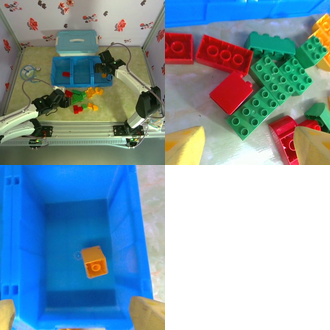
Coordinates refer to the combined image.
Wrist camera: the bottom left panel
Q: I want to know how far the orange brick seen at <95, 262> is from the camera.
A: The image puts the orange brick seen at <95, 262> at a depth of 21.8 centimeters.
Q: Is the orange brick seen at <95, 262> located at the right of the gripper, in this picture? Answer yes or no.
A: Yes
